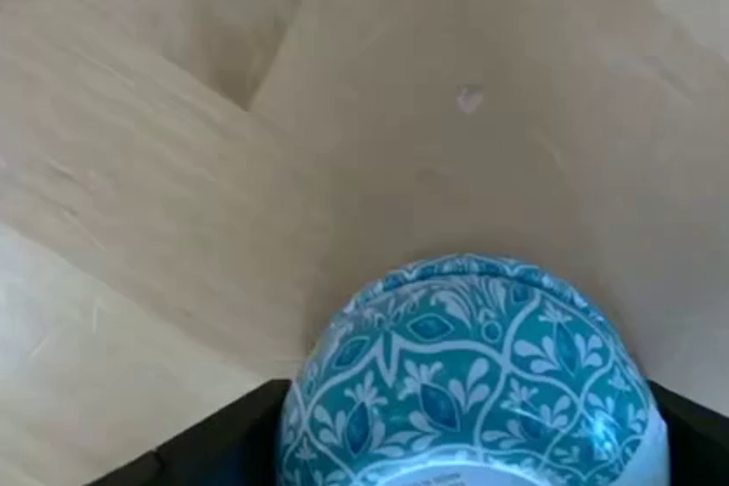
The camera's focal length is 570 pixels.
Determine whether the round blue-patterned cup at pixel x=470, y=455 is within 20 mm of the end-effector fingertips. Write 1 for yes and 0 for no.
0
